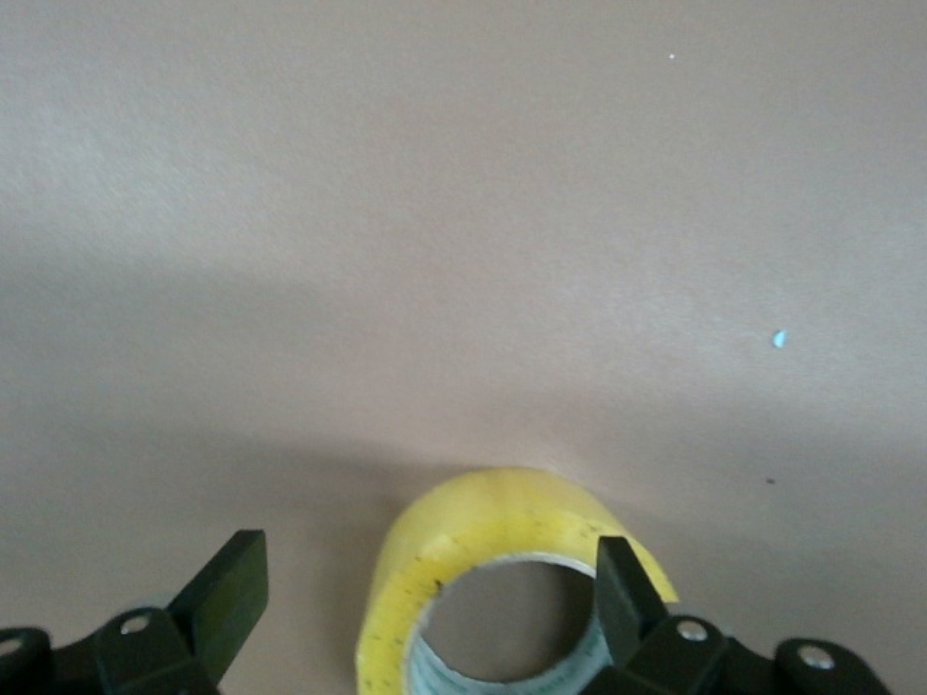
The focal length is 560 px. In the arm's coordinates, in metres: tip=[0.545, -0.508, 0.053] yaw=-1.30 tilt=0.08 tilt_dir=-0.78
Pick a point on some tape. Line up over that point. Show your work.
Tape: at (493, 527)
Spot straight below the gripper: (432, 550)
Error right in the picture ≈ 0.019 m
Error up in the picture ≈ 0.007 m
Picture right, in the arm's axes = (cos(yaw), sin(yaw)) = (cos(-1.30), sin(-1.30)) = (0.267, -0.964)
Picture up, in the arm's axes = (-sin(yaw), cos(yaw)) = (0.964, 0.267)
Move = error right * picture right + error up * picture up = 0.019 * (0.267, -0.964) + 0.007 * (0.964, 0.267) = (0.012, -0.016) m
Goal = tip + move = (0.545, -0.508) + (0.012, -0.016) = (0.557, -0.524) m
Length of the move = sqrt(0.012^2 + (-0.016)^2) = 0.02000 m
Lined up before moving (within 0.02 m)? 0.02000 >= 0.02, so no
